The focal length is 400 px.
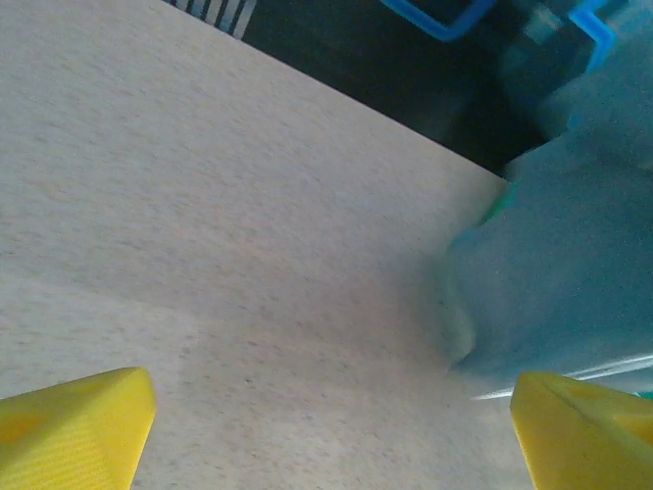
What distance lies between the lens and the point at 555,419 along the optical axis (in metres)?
0.077

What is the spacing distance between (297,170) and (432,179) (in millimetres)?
239

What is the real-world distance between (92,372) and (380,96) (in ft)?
1.645

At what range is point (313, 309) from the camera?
434 millimetres

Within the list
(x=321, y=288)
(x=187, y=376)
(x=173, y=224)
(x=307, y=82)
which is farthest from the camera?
(x=307, y=82)

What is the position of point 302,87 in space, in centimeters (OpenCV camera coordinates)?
(-3.3, -21.8, 55.1)

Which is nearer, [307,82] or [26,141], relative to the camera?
[26,141]

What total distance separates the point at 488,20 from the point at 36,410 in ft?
1.846

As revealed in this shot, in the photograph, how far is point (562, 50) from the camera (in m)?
0.501

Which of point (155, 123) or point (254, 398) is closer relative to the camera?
point (254, 398)

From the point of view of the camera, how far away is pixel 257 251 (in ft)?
1.396

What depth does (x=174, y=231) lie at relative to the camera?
15.32 inches

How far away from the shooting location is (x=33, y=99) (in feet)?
1.201

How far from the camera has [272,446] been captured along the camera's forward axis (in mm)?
362

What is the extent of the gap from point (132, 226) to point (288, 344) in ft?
0.622

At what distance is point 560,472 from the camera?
0.075 metres

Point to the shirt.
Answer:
(571, 246)

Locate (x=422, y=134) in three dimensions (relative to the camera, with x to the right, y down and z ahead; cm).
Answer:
(15.8, -18.1, 65.1)
